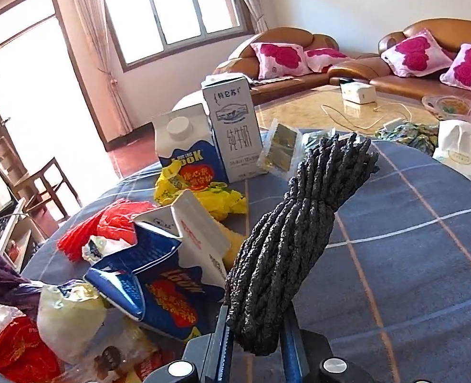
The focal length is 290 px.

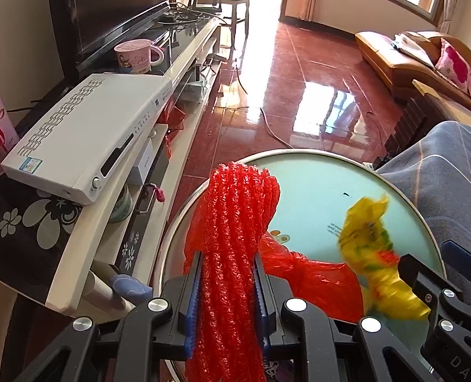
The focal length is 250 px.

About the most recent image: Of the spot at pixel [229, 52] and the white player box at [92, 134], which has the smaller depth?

The white player box at [92, 134]

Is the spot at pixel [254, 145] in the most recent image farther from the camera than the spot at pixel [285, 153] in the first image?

Yes

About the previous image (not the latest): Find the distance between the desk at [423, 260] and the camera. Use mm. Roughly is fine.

192 millimeters

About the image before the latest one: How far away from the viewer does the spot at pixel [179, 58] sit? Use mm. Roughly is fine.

3486 millimeters

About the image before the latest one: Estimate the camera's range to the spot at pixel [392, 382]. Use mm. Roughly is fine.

124 millimeters

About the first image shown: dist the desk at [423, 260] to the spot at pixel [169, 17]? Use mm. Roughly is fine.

3996 millimeters

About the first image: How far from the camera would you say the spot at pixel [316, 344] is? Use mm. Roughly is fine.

81 millimeters

